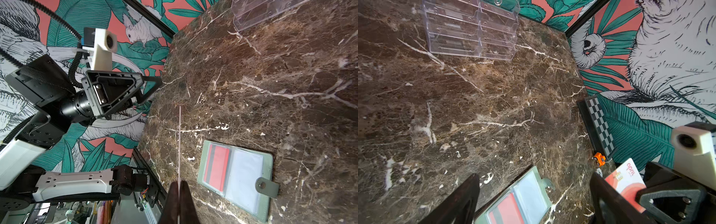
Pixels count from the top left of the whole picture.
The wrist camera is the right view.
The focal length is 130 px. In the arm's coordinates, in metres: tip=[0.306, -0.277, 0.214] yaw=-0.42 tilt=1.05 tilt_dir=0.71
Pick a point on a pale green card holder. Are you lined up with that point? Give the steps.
Pale green card holder: pixel (532, 193)
Going straight down, the gripper lands at: (469, 176)
Error right in the image ~ 0.145 m
Error up in the image ~ -0.038 m
Image right, in the arm's axes = (cos(yaw), sin(yaw)) = (cos(-0.42), sin(-0.42)) = (0.913, -0.408)
Image up, in the arm's axes = (-sin(yaw), cos(yaw)) = (0.408, 0.913)
Move = error right * image right + error up * image up = 0.145 * (0.913, -0.408) + (-0.038) * (0.408, 0.913) = (0.117, -0.094) m
Target = tip + move = (0.306, -0.277) + (0.117, -0.094) = (0.423, -0.371) m
Distance to move = sqrt(0.117**2 + (-0.094)**2) = 0.150 m
Lined up (within 0.02 m)? 0.150 >= 0.02, so no
